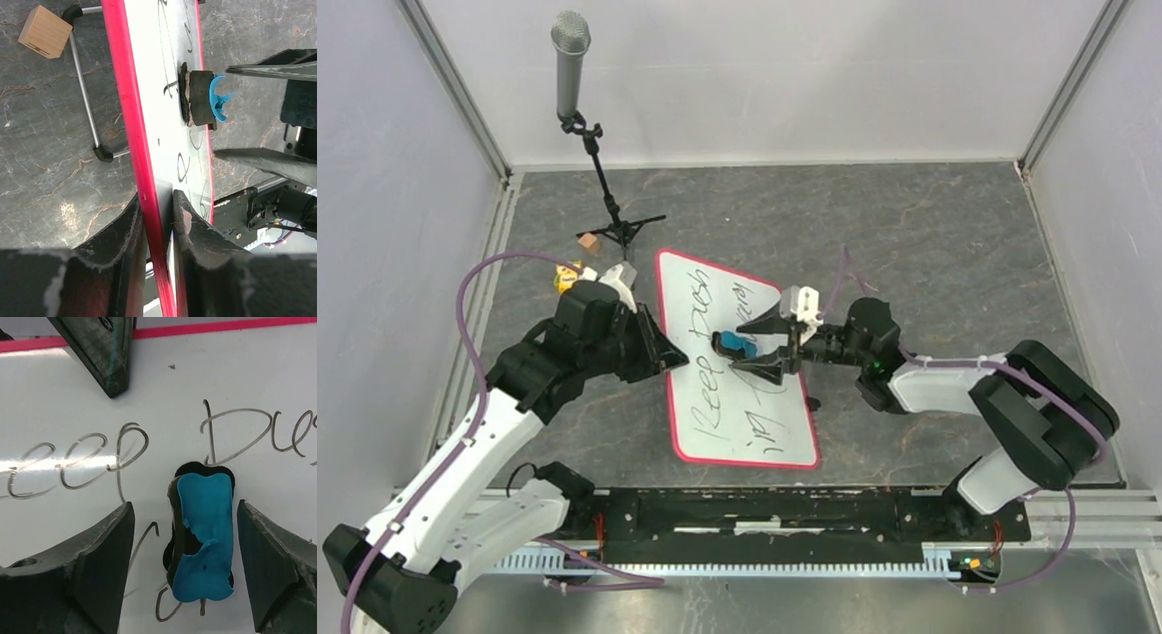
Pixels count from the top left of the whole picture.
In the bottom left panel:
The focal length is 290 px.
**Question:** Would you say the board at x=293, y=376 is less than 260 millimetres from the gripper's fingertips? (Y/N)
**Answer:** Y

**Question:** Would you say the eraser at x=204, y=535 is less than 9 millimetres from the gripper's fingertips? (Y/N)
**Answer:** N

